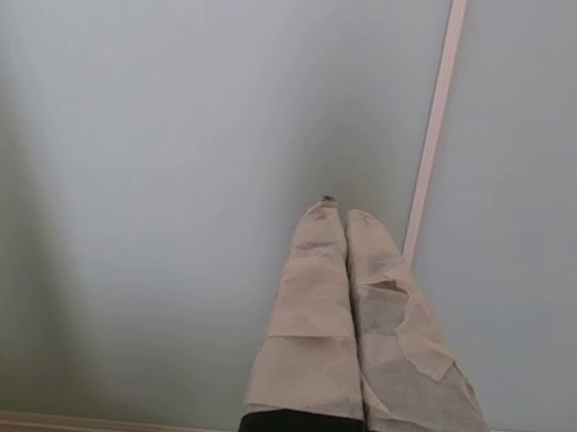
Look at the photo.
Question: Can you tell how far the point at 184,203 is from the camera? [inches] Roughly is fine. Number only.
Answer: 23

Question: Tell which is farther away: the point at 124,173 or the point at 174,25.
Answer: point at 124,173

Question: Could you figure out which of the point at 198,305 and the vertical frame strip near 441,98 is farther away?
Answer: point at 198,305

